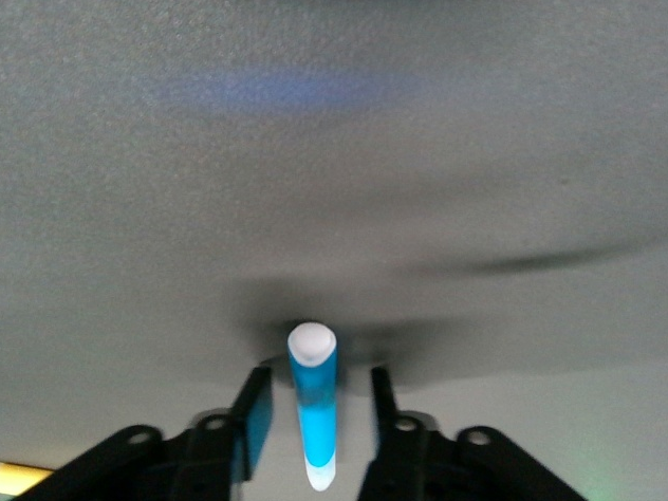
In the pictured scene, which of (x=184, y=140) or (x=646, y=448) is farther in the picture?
(x=646, y=448)

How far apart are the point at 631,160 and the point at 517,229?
27mm

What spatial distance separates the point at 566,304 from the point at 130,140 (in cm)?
12.1

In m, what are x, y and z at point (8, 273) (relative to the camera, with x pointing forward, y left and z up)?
(0.121, 0.096, -0.007)

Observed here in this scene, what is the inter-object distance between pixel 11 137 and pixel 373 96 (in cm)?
7.9

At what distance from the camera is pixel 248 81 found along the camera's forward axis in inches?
3.04

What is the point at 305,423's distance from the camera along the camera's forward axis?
0.500 ft

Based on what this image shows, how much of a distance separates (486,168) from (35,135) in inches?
3.83

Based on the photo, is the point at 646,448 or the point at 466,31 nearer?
the point at 466,31

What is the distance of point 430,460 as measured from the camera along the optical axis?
106 millimetres

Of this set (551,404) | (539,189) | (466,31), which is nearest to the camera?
(466,31)

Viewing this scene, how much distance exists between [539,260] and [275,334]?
83 mm

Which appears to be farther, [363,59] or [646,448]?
[646,448]

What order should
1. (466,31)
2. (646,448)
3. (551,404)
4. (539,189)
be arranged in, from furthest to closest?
(646,448) → (551,404) → (539,189) → (466,31)

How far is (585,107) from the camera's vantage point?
0.077 metres

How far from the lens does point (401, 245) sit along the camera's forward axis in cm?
10.4

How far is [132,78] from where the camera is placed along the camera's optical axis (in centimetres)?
7.8

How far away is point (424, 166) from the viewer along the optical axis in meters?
0.088

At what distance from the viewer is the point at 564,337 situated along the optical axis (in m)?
0.128

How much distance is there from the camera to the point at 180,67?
0.250 feet

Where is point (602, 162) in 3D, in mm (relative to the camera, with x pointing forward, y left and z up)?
(85, -56, 19)

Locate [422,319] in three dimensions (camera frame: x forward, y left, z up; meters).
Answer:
(0.126, -0.027, -0.021)
